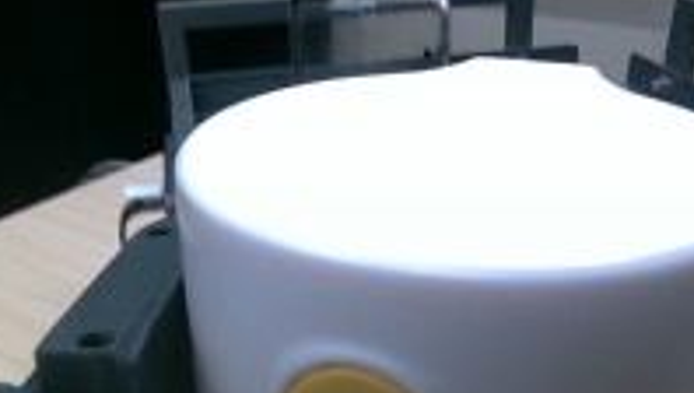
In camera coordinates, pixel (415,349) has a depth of 6 centimeters.
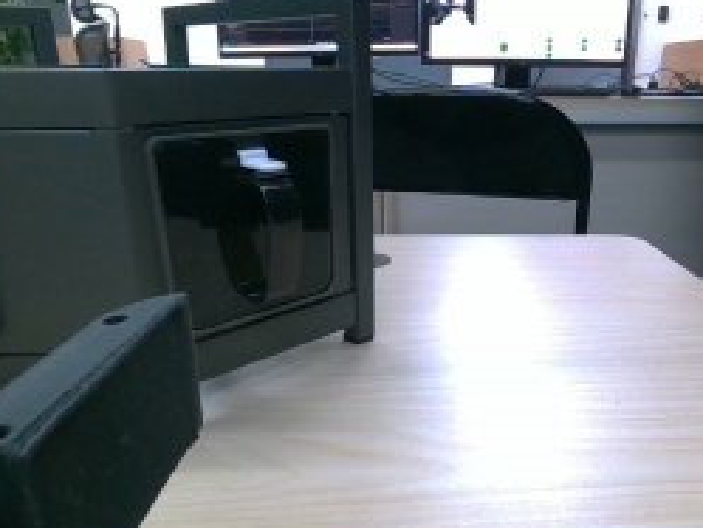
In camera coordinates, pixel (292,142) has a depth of 19 centimeters.
